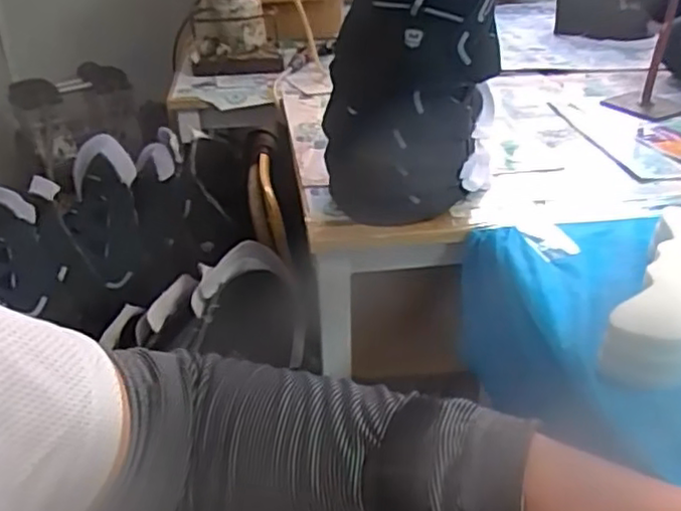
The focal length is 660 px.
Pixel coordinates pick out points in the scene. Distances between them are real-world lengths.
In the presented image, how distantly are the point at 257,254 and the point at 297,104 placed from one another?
0.395m

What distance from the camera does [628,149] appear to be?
40.59 inches

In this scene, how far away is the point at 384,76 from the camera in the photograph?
0.687m

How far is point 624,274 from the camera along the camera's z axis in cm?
69.1

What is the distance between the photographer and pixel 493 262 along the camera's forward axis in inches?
31.45

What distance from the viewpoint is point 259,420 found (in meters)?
0.365

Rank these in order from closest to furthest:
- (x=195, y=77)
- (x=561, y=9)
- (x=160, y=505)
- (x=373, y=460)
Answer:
(x=373, y=460) → (x=160, y=505) → (x=195, y=77) → (x=561, y=9)

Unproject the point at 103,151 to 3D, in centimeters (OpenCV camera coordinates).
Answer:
(-34.6, -15.2, 100.1)

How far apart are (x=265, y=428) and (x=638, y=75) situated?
133.4 centimetres

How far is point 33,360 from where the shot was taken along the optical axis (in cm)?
30.9

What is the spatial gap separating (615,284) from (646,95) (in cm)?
73.4

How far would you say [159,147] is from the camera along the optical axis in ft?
3.464

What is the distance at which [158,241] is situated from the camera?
95.6 cm

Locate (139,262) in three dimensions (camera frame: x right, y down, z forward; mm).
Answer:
(-276, 9, 935)

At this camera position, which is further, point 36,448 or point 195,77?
point 195,77

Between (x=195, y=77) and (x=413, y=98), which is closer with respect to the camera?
(x=413, y=98)

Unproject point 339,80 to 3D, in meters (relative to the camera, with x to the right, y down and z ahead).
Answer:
(0.000, -0.188, 0.714)

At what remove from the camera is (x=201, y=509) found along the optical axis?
378mm

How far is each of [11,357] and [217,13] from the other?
3.915 ft

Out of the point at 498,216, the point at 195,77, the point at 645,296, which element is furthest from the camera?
the point at 195,77

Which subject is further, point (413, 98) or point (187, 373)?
point (413, 98)

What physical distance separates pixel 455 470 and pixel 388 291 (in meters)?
0.621

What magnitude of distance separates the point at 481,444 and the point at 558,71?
129.0cm
